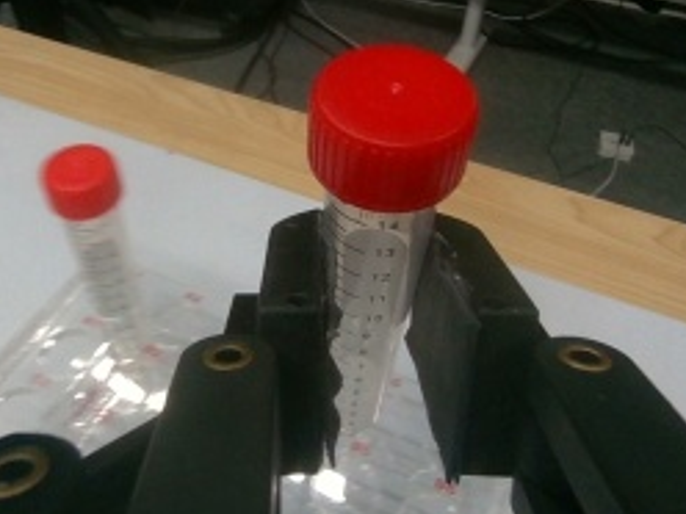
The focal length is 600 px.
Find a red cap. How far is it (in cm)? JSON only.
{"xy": [396, 106], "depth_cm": 6.1}
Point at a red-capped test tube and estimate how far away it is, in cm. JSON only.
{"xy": [81, 178], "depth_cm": 16.3}
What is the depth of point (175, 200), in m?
0.340
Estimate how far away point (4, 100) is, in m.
0.403
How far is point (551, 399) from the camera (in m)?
0.064
